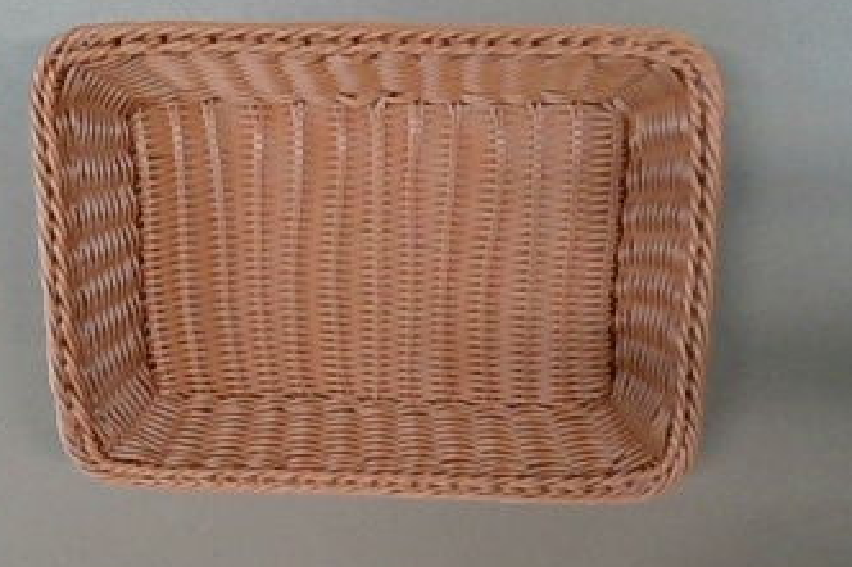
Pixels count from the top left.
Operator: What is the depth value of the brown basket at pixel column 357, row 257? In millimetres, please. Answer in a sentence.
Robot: The brown basket at pixel column 357, row 257 has a depth from the camera of 572 mm.
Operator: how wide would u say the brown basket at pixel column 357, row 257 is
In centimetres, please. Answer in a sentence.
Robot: Side to side, the width of the brown basket at pixel column 357, row 257 is about 24.3 cm.
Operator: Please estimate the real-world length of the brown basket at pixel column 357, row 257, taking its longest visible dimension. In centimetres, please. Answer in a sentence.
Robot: The physical length of the brown basket at pixel column 357, row 257 comes to roughly 34.5 cm.
